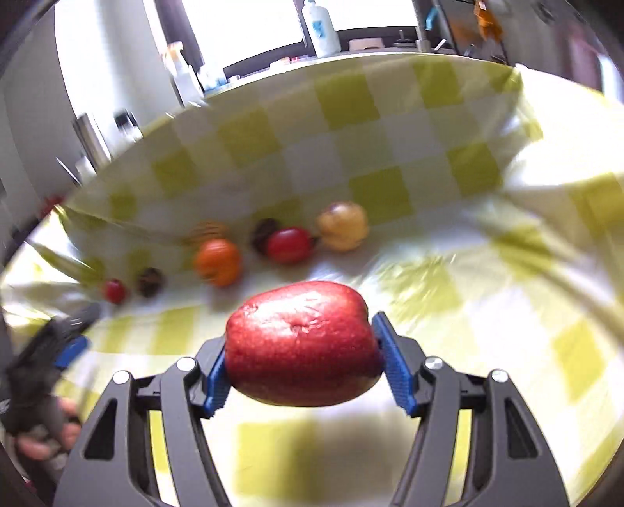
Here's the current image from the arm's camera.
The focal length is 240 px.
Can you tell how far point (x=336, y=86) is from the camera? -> 0.204 m
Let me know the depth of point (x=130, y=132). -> 0.498 m
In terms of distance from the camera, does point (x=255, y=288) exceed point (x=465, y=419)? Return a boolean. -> true
